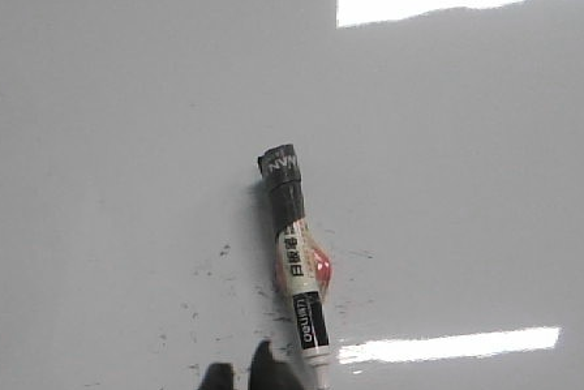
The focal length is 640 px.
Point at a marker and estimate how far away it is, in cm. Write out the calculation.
Position in the image: (301, 268)
Endpoints: (266, 151), (330, 358)
Size in pixels = √((330 - 266)² + (358 - 151)²) = 217 px
Actual size ≈ 11.2 cm
Distance = focal length × actual size / size in pixels = 640 × 11.2 / 217 = 33.0 cm
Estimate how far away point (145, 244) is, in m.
0.36
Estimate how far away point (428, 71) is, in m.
0.37
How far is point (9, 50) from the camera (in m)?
0.39
